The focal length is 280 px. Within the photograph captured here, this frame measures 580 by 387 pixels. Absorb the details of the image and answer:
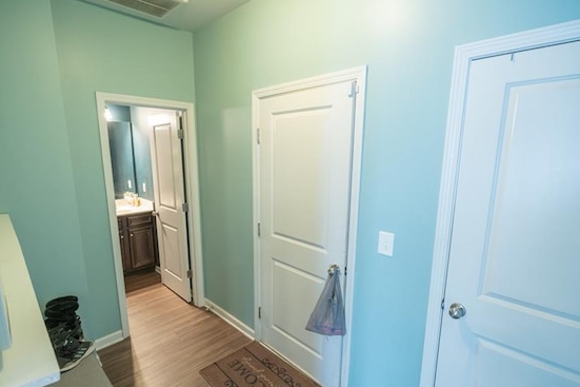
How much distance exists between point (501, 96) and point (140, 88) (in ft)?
8.00

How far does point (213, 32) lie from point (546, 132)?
2347 millimetres

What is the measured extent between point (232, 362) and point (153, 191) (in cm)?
242

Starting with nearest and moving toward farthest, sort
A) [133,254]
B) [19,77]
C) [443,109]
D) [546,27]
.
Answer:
[546,27] < [443,109] < [19,77] < [133,254]

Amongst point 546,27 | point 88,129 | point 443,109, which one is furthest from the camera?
point 88,129

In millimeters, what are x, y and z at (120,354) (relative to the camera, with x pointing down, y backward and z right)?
(1333, -2184, -1404)

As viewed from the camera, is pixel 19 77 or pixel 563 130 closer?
pixel 563 130

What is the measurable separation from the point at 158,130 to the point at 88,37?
1.08 metres

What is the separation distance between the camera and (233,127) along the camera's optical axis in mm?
2348

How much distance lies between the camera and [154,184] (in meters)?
3.22

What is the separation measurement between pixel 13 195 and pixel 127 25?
1529mm

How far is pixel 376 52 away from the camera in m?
1.50

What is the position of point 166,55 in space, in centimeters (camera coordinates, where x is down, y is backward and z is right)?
(-121, -246, -109)

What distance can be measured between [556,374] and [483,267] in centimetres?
46

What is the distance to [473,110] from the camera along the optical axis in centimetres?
124

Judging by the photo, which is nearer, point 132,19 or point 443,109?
point 443,109

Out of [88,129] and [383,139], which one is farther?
[88,129]

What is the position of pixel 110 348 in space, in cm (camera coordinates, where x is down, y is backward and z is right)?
(133, -226, -154)

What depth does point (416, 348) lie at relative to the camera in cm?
149

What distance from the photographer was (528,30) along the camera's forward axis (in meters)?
1.11

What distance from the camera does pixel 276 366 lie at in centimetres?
213

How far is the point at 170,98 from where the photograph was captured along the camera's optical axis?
252 cm

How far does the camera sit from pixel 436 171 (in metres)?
1.35
